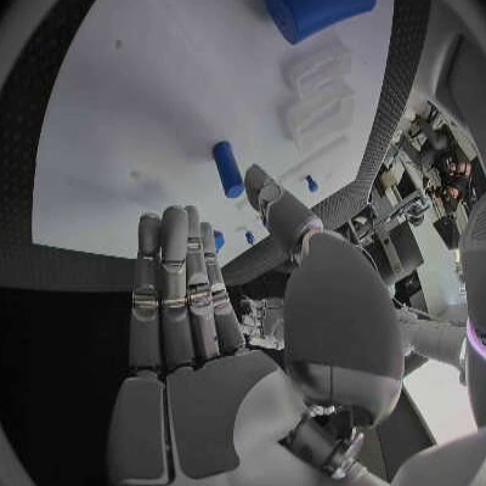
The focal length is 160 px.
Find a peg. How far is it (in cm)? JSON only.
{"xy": [227, 168], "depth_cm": 11.2}
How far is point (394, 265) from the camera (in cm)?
82.7
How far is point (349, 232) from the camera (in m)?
1.135
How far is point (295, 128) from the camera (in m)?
0.127
